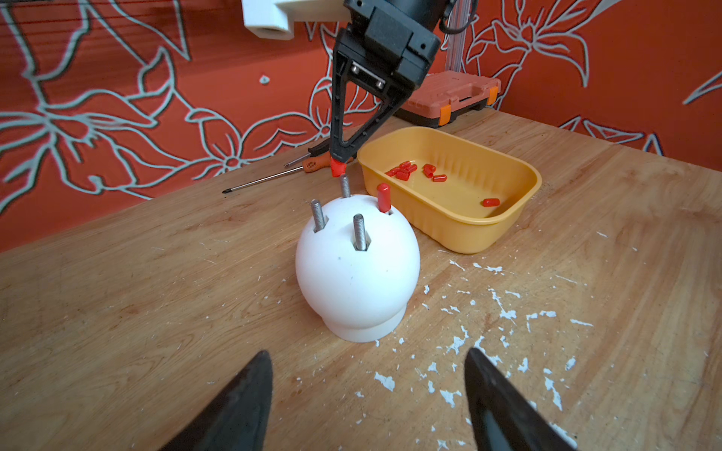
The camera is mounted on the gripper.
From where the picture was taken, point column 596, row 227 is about 35 cm away.
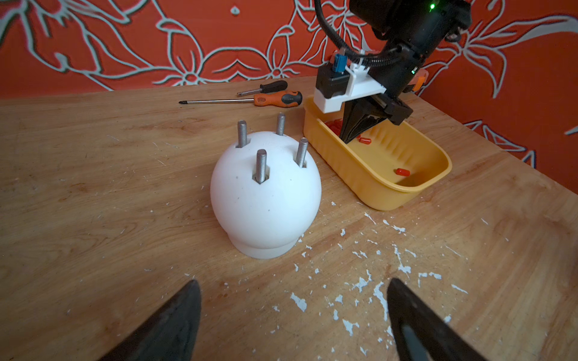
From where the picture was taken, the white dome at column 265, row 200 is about 17 cm away.
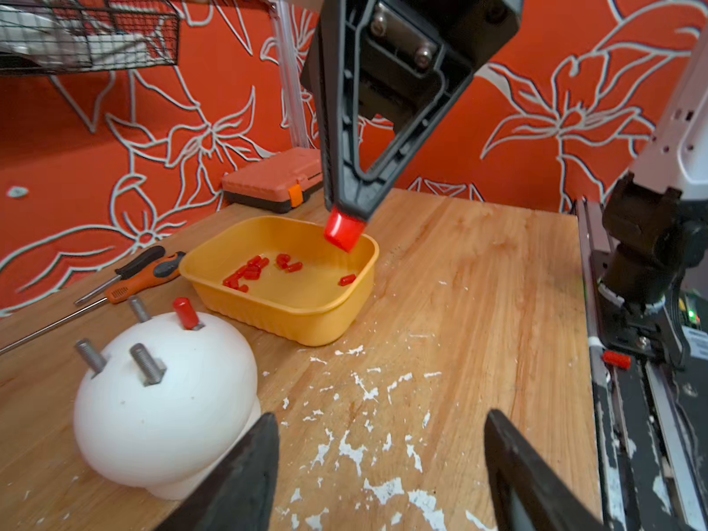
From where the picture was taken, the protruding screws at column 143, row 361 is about 20 cm away.
